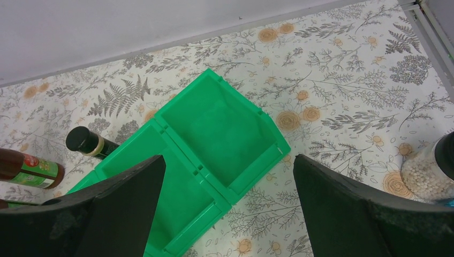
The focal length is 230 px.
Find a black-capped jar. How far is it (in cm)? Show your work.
Location: (85, 142)
Edge pixels: (85, 155), (96, 134)
Apparent size = √((96 − 85)² + (155 − 134)²) = 24 px
True size ≈ 3.8 cm
Distance from the camera = focal length × true size ÷ apparent size = 230 × 3.8 ÷ 24 = 36.4 cm
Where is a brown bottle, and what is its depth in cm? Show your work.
Location: (27, 171)
Edge pixels: (27, 185), (33, 156)
Apparent size = √((33 − 27)² + (185 − 156)²) = 30 px
True size ≈ 5.3 cm
Distance from the camera = focal length × true size ÷ apparent size = 230 × 5.3 ÷ 30 = 40.6 cm
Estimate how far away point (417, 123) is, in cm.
34.6
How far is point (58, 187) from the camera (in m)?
0.453
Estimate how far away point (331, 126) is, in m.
0.376
